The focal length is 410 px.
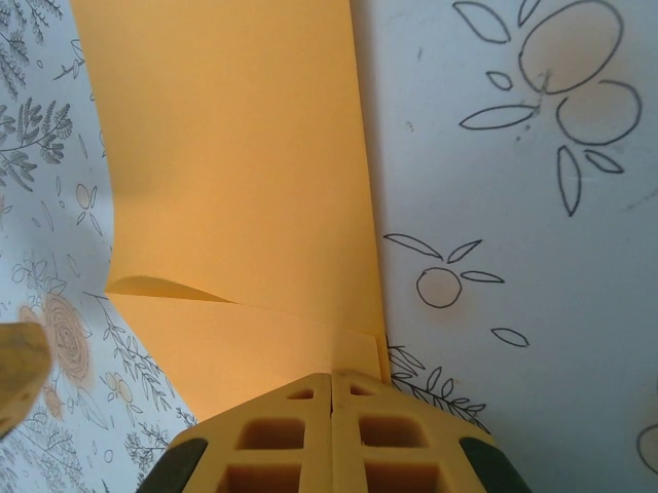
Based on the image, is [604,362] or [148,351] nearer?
[604,362]

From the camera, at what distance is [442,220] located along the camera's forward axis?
7.2 cm

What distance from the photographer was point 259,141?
9.0 centimetres

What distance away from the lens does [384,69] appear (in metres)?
0.07

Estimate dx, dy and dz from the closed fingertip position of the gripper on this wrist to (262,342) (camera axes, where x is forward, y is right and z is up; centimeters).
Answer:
(1.0, -1.8, 0.9)

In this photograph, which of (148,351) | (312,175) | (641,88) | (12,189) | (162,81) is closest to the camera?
(641,88)

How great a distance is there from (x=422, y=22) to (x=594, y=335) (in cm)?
5.7

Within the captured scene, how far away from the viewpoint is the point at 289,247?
92 mm

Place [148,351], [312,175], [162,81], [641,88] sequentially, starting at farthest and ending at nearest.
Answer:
1. [148,351]
2. [162,81]
3. [312,175]
4. [641,88]

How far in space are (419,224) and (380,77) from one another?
2.7 centimetres

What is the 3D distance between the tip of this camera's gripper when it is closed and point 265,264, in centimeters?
3.4

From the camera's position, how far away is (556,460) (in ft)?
0.23

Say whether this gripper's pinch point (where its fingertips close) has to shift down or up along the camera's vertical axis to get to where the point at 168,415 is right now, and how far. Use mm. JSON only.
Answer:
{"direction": "down", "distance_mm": 27}

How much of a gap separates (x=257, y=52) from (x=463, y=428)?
3.26 inches

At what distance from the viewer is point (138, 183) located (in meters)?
0.12

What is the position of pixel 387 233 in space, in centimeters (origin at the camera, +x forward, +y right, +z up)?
(7.9, 1.1, 0.2)

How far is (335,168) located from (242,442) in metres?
0.05

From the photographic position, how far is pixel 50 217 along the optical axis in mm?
165

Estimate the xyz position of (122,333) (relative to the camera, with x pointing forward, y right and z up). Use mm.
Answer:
(151, -78, -33)

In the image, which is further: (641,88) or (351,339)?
(351,339)

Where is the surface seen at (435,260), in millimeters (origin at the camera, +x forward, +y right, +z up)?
(74, 19, -3)

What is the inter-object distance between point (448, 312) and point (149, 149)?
0.09 metres

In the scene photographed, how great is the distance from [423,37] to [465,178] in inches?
0.96

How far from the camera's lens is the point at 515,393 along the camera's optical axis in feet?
0.23

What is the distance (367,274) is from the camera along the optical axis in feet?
0.27

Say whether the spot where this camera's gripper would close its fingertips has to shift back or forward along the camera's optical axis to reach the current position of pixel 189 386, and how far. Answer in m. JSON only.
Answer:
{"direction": "forward", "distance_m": 0.035}

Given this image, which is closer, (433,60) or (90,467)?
(433,60)
